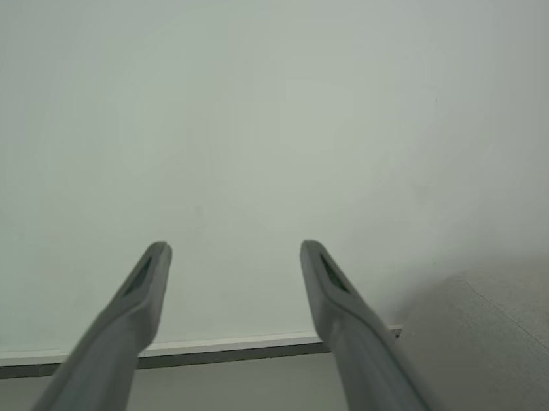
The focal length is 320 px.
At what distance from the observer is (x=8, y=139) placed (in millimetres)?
403

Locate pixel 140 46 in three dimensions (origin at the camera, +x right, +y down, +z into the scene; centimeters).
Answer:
(-18.0, -21.5, 41.9)

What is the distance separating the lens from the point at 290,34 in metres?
0.48

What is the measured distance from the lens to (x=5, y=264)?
0.47 m

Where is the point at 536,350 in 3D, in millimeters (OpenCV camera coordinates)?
(364, 203, 469)

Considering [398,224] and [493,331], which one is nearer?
[493,331]

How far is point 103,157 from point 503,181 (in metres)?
0.79

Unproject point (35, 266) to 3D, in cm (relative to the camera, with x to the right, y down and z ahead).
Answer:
(-40.7, 10.3, 48.3)

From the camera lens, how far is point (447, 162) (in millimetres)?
665

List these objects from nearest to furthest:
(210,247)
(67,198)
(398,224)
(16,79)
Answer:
1. (16,79)
2. (67,198)
3. (210,247)
4. (398,224)

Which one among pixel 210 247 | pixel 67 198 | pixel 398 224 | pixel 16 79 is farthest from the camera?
pixel 398 224

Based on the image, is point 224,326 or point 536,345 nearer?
point 536,345

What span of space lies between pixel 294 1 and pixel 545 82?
51.4 centimetres

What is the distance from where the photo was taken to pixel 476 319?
21.41 inches

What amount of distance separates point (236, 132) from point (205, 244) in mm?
207

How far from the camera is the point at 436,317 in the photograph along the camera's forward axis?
60.6 cm

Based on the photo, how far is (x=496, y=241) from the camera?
816mm

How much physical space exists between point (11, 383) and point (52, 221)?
1.253 feet

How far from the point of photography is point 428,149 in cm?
63.8

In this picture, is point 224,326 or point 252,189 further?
point 224,326

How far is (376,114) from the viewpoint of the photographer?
57.5 cm

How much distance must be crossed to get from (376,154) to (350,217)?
128mm

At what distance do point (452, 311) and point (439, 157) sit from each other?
284 millimetres
